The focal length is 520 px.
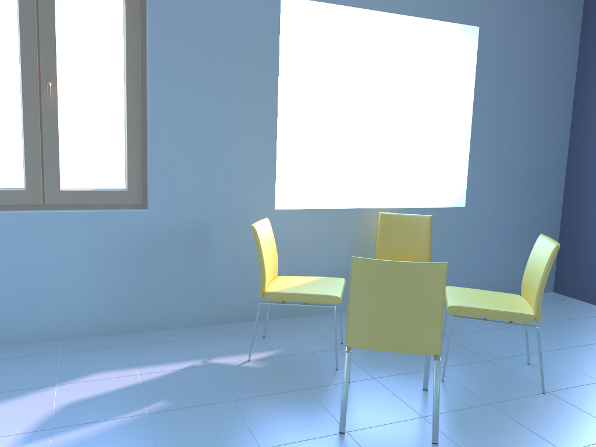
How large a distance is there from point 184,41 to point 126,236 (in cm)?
113

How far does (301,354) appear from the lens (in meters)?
2.76

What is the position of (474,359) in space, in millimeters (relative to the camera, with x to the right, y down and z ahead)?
(947, 732, 2766)

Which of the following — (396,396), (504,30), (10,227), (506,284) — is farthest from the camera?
(506,284)

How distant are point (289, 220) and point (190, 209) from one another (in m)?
0.63

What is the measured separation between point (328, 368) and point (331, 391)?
260 millimetres

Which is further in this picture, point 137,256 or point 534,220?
point 534,220

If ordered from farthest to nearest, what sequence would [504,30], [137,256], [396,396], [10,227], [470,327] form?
[504,30]
[470,327]
[137,256]
[10,227]
[396,396]

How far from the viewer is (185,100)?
2913mm

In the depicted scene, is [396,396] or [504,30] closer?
[396,396]

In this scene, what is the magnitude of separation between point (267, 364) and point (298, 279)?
49 cm

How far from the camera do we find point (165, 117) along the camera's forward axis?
288 cm

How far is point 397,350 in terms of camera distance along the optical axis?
6.38 feet

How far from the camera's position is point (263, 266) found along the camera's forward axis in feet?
8.47

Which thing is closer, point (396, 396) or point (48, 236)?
point (396, 396)

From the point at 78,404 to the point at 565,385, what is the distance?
2.23m

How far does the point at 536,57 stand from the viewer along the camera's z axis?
383cm

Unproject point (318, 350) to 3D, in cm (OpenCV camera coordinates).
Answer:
(11, 70, 282)

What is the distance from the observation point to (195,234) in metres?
3.04

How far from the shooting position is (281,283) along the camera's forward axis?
276 cm

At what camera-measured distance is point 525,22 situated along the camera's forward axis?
12.3 feet

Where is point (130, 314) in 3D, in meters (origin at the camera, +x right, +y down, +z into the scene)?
(-0.96, 0.52, 2.96)

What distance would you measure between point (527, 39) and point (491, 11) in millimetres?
379
